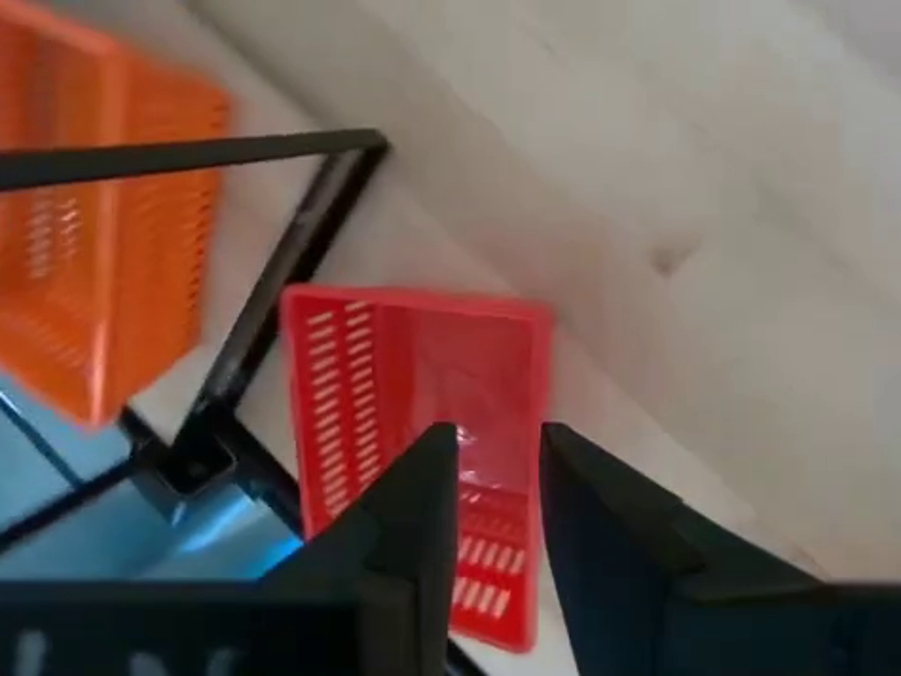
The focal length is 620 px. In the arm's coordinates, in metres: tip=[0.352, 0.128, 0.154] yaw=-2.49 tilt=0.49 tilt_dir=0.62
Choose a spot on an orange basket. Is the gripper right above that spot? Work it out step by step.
Orange basket: pixel (120, 268)
Where the gripper would land: (663, 265)
Error right in the picture ≈ -0.192 m
Error up in the picture ≈ -0.002 m
Picture right, in the arm's axes = (cos(yaw), sin(yaw)) = (cos(-2.49), sin(-2.49)) = (-0.795, -0.606)
Picture up, in the arm's axes = (-sin(yaw), cos(yaw)) = (0.606, -0.795)
Move = error right * picture right + error up * picture up = -0.192 * (-0.795, -0.606) + (-0.002) * (0.606, -0.795) = (0.151, 0.118) m
Goal = tip + move = (0.352, 0.128) + (0.151, 0.118) = (0.503, 0.246) m
Distance to move = sqrt(0.151^2 + 0.118^2) = 0.192 m
Lined up (within 0.02 m)? 0.192 >= 0.02, so no
